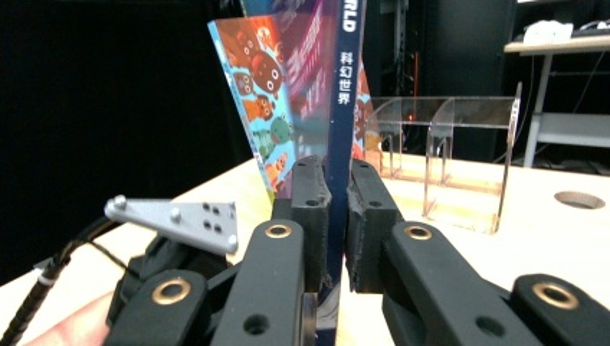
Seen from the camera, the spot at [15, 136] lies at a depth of 75 centimeters.
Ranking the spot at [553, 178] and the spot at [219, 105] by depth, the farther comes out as the spot at [219, 105].
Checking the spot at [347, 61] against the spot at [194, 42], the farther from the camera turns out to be the spot at [194, 42].
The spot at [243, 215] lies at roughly 46 centimeters from the camera.
